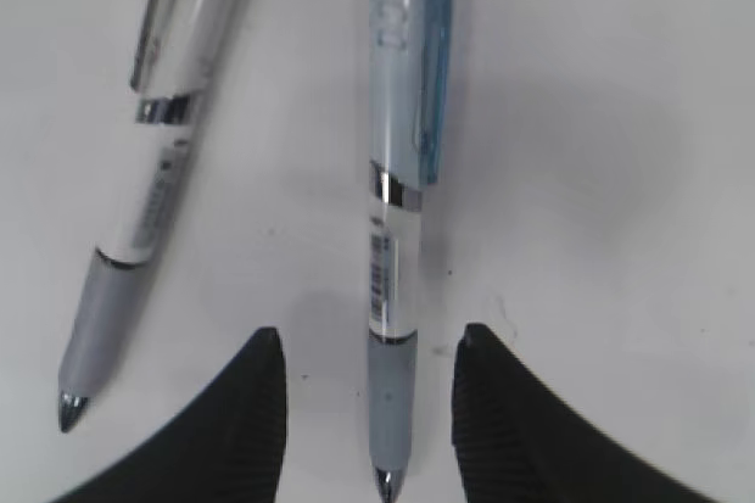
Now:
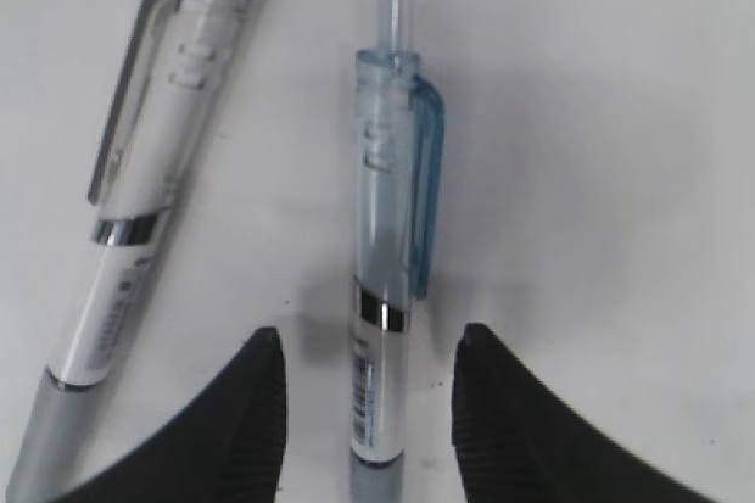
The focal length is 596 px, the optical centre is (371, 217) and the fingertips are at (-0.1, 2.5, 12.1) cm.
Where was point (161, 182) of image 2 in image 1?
[195, 62]
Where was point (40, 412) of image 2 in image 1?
[91, 289]
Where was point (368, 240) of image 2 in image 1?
[382, 119]
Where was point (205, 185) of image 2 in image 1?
[235, 75]
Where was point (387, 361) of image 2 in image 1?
[400, 238]
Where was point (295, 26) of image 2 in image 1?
out of view
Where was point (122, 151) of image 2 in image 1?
[160, 36]
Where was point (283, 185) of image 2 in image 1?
[304, 72]
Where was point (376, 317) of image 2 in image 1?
[390, 194]
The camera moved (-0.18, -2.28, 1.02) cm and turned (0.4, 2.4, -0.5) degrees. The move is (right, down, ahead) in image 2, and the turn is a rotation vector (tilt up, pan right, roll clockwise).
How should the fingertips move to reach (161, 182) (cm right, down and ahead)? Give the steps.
Same point in image 1: (195, 62)
Lens distortion: small
With the camera's turn undone = (195, 62) rotated by (-0.4, -2.4, 0.5) degrees = (169, 63)
Parallax in y = 63 - 182 = -119 px
Pixels from centre = 63 - 217 = -154 px
Depth = (focal length * move down - pixels from centre * move ahead) / parallax = (596 * (-2.28) - (-154) * 1.02) / (-119) = (-1358.88 - (-157.08)) / (-119) = -1201.8 / (-119) = 10.1 cm
Right of the camera = (x - centre x) * depth / focal length = (161 - 371) * 10.1 / 596 = -3.6 cm
Down from the camera = (y - centre y) * depth / focal length = (182 - 217) * 10.1 / 596 = -0.6 cm
From the fingertips = (right, down, depth) - fingertips = (-3.6, -0.6, 10.1) - (-0.1, 2.5, 12.1) = (-3.5, -3.1, -2.0) cm
Between the fingers? no
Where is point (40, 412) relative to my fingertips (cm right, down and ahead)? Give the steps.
Same point in image 1: (91, 289)
Lens distortion: small
With the camera's turn undone = (91, 289) rotated by (-0.4, -2.4, 0.5) degrees = (59, 292)
Parallax in y = 292 - 412 = -120 px
Pixels from centre = 292 - 217 = 75 px
Depth = (focal length * move down - pixels from centre * move ahead) / parallax = (596 * (-2.28) - 75 * 1.02) / (-120) = (-1358.88 - 76.5) / (-120) = -1435.38 / (-120) = 12.0 cm
Right of the camera = (x - centre x) * depth / focal length = (40 - 371) * 12.0 / 596 = -6.7 cm
Down from the camera = (y - centre y) * depth / focal length = (412 - 217) * 12.0 / 596 = 3.9 cm
From the fingertips = (right, down, depth) - fingertips = (-6.7, 3.9, 12.0) - (-0.1, 2.5, 12.1) = (-6.6, 1.4, -0.1) cm
Between the fingers? no
